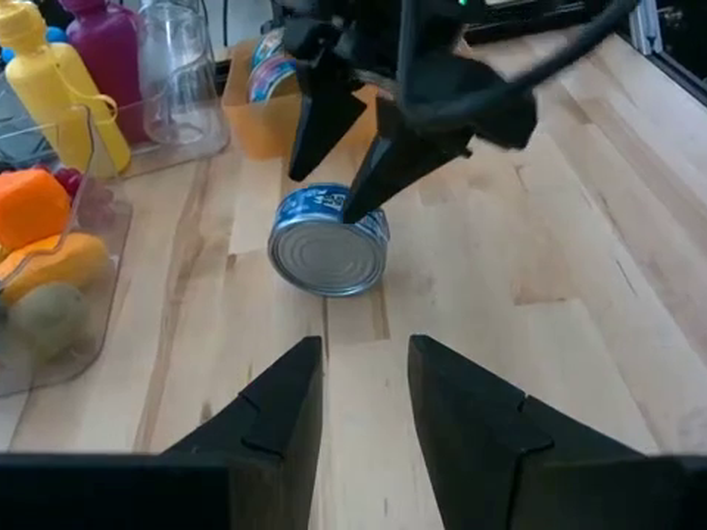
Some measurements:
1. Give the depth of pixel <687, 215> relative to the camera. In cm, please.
I'd estimate 36.8 centimeters.
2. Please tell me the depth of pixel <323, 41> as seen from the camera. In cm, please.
Pixel <323, 41> sits about 29.9 centimeters away.
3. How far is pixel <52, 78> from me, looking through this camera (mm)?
443 millimeters or so.
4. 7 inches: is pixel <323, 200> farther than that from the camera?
yes
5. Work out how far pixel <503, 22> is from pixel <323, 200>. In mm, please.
About 454 millimeters, straight-line.
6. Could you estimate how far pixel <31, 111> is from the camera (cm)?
The camera is 46.2 centimeters from pixel <31, 111>.
